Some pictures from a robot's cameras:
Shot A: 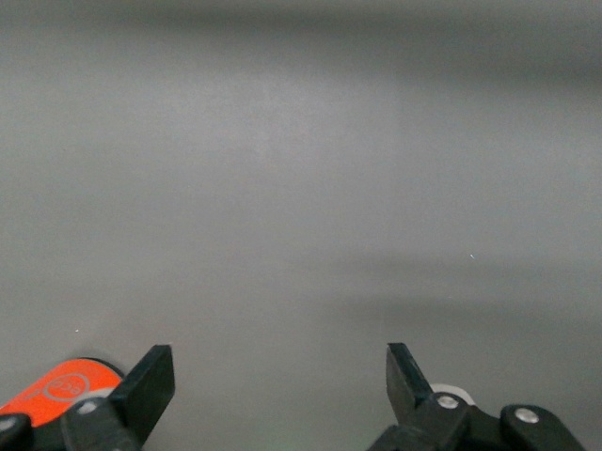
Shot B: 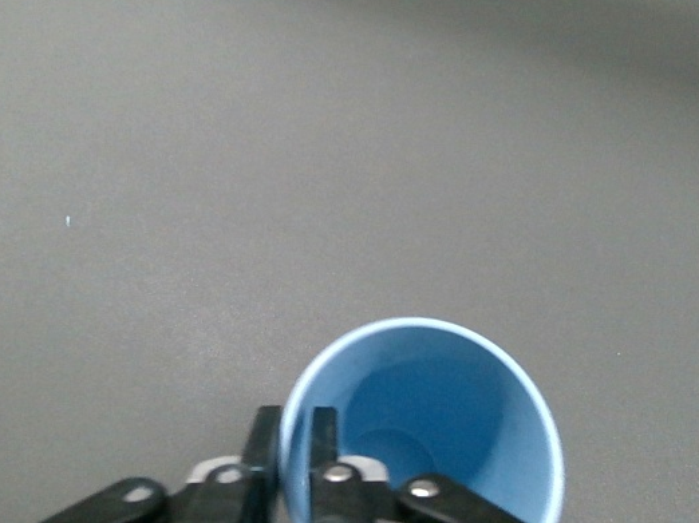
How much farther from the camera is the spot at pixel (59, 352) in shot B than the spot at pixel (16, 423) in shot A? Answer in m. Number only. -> 0.176
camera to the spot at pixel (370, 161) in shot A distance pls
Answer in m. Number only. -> 0.584
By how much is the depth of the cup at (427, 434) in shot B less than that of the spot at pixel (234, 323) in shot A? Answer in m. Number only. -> 0.433
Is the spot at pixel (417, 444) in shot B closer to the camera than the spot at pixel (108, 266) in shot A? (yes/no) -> yes
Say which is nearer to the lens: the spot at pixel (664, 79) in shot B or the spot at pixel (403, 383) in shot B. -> spot at pixel (403, 383) in shot B
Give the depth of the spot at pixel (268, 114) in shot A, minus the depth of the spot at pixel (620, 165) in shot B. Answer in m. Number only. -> 0.258
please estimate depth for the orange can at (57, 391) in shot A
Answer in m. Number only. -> 0.601
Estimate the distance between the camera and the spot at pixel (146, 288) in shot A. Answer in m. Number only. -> 0.656
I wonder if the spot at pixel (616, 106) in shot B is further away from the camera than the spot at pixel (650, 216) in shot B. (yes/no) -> yes
